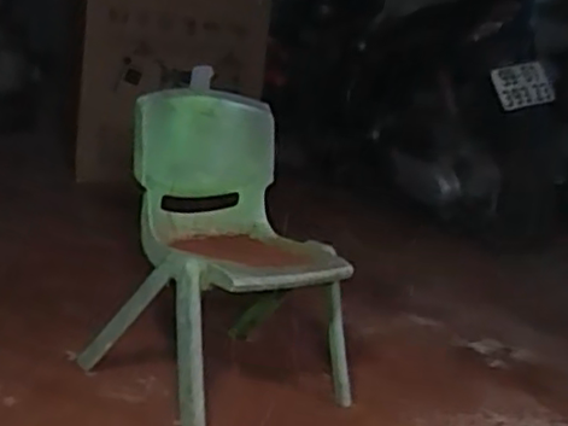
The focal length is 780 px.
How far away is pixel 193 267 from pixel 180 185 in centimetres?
21.1

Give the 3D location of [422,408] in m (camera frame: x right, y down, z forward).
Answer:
(0.248, 0.350, 1.410)

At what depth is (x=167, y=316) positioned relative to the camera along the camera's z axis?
151.7cm

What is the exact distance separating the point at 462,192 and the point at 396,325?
85.6 cm

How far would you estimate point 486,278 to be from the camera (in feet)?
6.927

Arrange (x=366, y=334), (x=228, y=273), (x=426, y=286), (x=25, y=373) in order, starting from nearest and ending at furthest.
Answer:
1. (x=228, y=273)
2. (x=25, y=373)
3. (x=366, y=334)
4. (x=426, y=286)

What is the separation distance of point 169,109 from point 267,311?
468 mm

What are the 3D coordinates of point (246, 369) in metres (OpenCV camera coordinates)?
(-0.072, 0.300, 1.499)

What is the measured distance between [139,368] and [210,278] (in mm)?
312

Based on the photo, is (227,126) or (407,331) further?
(407,331)

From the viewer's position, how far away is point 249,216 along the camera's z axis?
57.57 inches

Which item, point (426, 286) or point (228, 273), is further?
point (426, 286)

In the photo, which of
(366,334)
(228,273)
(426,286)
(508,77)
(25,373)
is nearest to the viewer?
(228,273)

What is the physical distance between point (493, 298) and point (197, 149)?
3.134ft

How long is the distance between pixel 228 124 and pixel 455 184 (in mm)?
1300

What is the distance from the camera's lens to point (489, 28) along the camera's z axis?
2307mm

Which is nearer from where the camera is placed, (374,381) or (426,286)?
(374,381)

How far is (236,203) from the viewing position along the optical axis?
1.452 metres

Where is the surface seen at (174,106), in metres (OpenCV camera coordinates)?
(-0.189, -0.183, 1.340)

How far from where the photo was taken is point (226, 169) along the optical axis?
1.417 m

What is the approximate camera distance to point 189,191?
1.399 meters

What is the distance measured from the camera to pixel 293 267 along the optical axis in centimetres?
125.1

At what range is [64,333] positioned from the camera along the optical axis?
1.547 meters
